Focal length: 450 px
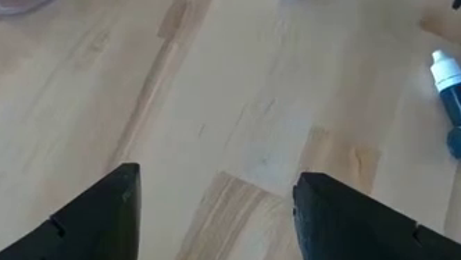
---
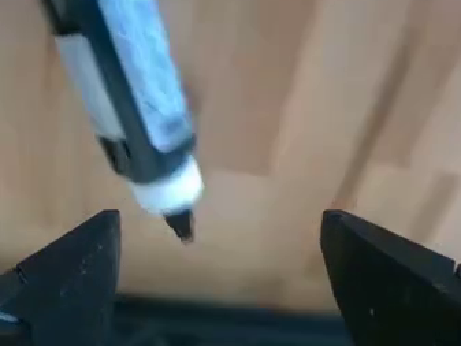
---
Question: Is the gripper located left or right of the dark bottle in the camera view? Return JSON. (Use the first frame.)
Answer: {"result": "left"}

